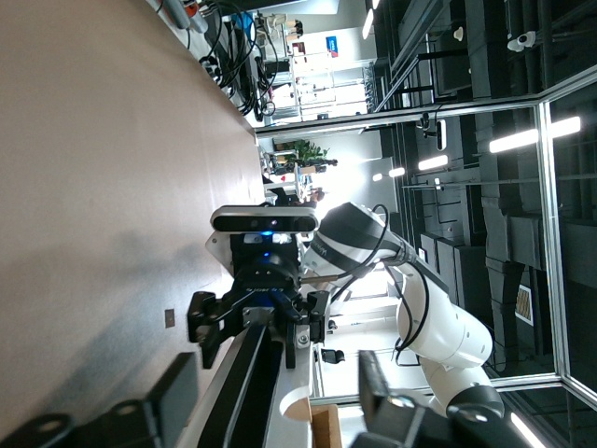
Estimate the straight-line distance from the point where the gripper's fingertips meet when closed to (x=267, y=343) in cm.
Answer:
7.7

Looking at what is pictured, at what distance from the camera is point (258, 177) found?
1.453 m

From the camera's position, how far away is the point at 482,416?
0.332 feet

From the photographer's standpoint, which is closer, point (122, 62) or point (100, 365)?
point (100, 365)

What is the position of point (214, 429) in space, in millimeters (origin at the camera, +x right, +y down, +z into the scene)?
(-38, 86, 154)

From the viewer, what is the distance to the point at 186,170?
62.0 cm

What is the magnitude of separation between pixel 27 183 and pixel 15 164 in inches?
0.60

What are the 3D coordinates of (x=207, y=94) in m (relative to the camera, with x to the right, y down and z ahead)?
(-0.211, -0.300, 0.810)

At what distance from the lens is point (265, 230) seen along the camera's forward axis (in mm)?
299

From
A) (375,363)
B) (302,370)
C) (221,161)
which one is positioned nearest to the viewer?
(375,363)

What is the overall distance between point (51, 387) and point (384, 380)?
0.265 m

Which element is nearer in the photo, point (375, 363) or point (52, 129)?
point (375, 363)

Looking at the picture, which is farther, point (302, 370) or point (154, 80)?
point (154, 80)

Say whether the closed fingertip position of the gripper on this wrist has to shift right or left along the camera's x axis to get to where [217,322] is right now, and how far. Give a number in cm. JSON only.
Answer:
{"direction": "left", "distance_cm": 5.6}

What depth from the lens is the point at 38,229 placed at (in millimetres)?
274

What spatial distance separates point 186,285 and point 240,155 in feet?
2.111

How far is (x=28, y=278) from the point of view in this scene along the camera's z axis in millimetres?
259

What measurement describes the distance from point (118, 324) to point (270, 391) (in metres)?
0.236

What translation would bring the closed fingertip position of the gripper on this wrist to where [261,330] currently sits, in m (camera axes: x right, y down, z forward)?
(-0.016, 0.006, 0.074)

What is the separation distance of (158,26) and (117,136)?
269mm

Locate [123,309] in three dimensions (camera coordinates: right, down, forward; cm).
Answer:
(-18.7, 8.5, 37.7)

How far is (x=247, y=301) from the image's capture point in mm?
278

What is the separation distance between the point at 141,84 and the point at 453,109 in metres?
1.319

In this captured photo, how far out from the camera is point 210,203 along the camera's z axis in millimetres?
737

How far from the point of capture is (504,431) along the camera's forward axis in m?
0.095

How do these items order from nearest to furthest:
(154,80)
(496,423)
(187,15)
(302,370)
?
(496,423), (302,370), (154,80), (187,15)

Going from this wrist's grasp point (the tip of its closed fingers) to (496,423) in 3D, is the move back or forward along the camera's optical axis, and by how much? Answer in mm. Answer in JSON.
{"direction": "back", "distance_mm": 65}
